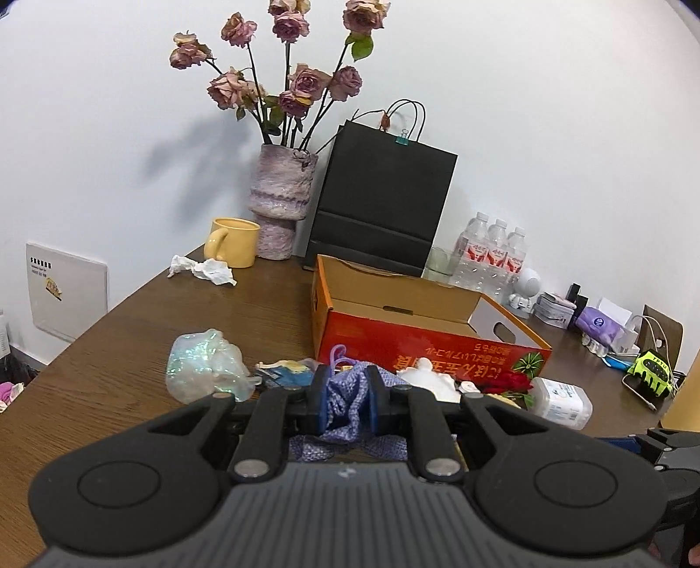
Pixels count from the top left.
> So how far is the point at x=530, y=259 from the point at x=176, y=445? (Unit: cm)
I get 97 cm.
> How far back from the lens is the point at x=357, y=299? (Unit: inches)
That's 22 in.
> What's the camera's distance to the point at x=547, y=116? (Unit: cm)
Maybe 70 cm.
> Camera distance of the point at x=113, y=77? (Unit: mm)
Estimated at 575 mm.
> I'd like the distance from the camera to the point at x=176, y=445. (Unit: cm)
The depth is 6 cm.
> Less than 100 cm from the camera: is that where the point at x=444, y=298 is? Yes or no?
Yes
